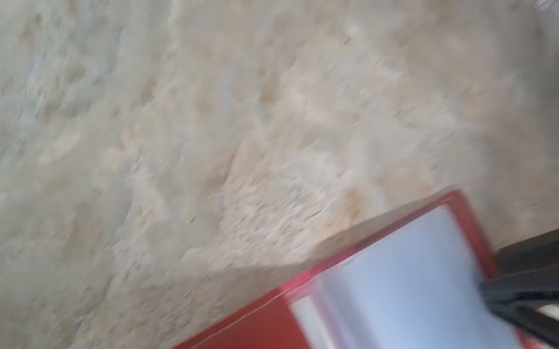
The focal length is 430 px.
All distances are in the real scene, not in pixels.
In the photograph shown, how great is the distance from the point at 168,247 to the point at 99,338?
3.9cm

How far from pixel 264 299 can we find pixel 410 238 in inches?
2.66

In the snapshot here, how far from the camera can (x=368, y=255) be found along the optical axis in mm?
178

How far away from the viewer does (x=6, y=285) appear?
15.7 centimetres

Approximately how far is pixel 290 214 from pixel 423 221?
0.059 meters

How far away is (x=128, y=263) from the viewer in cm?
16.5

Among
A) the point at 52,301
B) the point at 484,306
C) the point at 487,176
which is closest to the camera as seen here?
the point at 52,301

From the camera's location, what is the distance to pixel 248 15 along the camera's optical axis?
0.656ft

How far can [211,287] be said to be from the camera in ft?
0.549

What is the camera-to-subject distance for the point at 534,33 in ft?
0.735

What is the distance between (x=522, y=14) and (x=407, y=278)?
147 mm

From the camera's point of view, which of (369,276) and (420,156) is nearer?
(369,276)

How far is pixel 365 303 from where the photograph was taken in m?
0.172

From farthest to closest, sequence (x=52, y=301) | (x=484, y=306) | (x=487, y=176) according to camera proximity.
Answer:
(x=487, y=176) → (x=484, y=306) → (x=52, y=301)

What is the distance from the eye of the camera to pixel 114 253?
6.50 inches

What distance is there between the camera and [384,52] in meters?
0.207

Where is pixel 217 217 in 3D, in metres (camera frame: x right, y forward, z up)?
(-0.025, 0.175, -0.017)

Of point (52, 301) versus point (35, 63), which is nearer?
point (52, 301)

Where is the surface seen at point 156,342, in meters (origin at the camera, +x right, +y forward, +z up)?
(-0.046, 0.159, -0.060)

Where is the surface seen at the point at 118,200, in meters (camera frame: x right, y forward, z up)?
(-0.062, 0.170, -0.010)

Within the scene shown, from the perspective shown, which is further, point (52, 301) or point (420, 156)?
point (420, 156)

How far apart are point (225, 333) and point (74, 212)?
0.072 meters

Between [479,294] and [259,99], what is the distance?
0.406 ft
